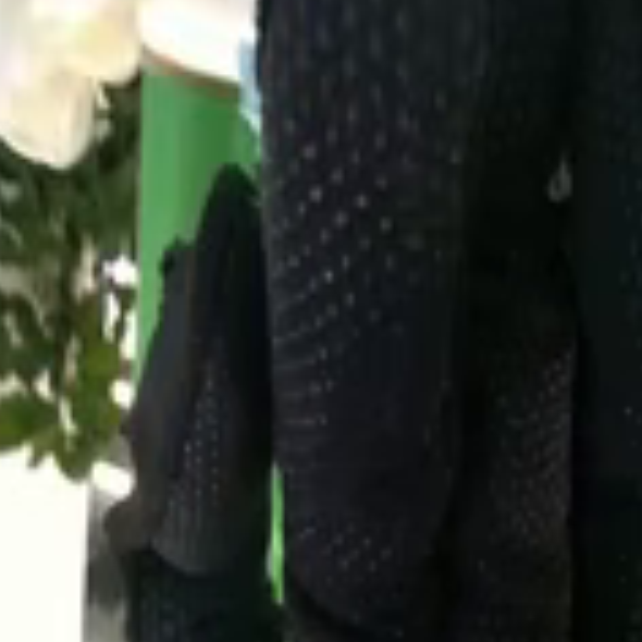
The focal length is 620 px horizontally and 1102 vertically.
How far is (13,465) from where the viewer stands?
3.141 metres

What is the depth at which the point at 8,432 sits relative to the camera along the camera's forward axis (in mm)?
2939

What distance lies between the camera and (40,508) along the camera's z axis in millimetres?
3316

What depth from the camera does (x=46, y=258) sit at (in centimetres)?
295.2

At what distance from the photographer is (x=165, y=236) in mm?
1337

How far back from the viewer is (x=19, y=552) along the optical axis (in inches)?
126.30

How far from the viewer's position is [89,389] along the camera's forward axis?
303.9cm

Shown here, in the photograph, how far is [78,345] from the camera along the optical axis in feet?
10.044
